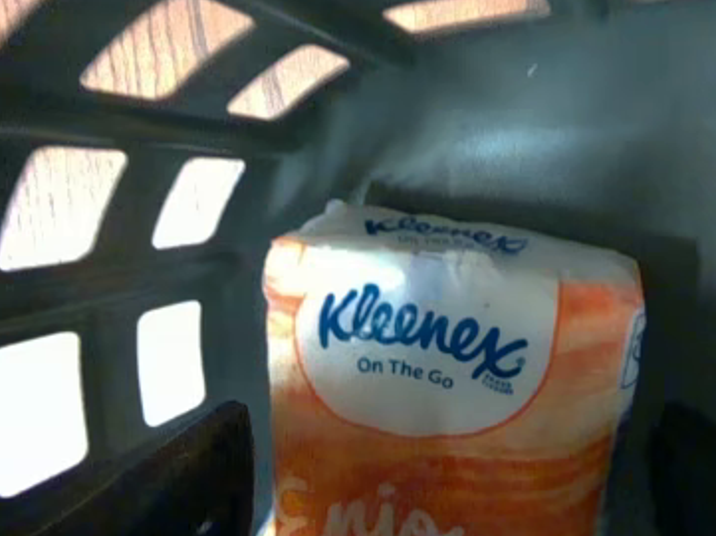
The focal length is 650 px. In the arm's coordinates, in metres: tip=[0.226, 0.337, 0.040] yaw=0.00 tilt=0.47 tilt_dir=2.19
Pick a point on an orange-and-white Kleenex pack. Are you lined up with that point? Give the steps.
Orange-and-white Kleenex pack: at (457, 328)
Where the gripper would land: (440, 441)
Gap right in the image ≈ 0.005 m
Gap up in the image ≈ 0.020 m
Image right, in the arm's axes = (cos(yaw), sin(yaw)) = (cos(0.00), sin(0.00)) = (1.000, 0.000)
Image up, in the arm's axes = (-sin(yaw), cos(yaw)) = (0.000, 1.000)
Move = gap right × image right + gap up × image up = 0.005 × (1.000, 0.000) + 0.020 × (0.000, 1.000) = (0.005, 0.020) m
Goal = tip + move = (0.226, 0.337) + (0.005, 0.020) = (0.231, 0.357) m
Distance to move = √(0.005² + 0.020²) = 0.021 m
Lined up (within 0.02 m)? 0.021 ≥ 0.02, so no
